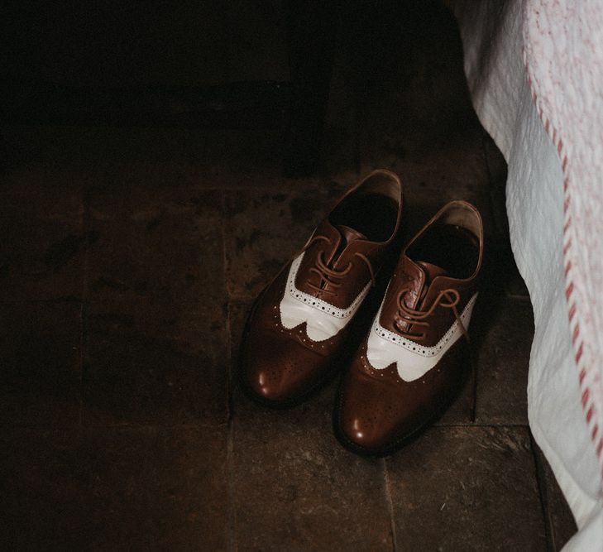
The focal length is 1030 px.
camera depth of the white leather panel at x=409, y=349 ... 102.8 cm
the brown and white brogue shoe at x=415, y=338 observed depth ... 102.4 cm
dist the white leather panel at x=409, y=349 to the shoelace at x=422, y=315 ... 3.8 cm
the spot at pixel x=385, y=84 vs the pair of brogue shoes nearer ... the pair of brogue shoes
the shoelace at x=422, y=315 observed depth ... 101.8 cm
the spot at pixel x=454, y=229 depth from viewpoint ... 107.5 cm
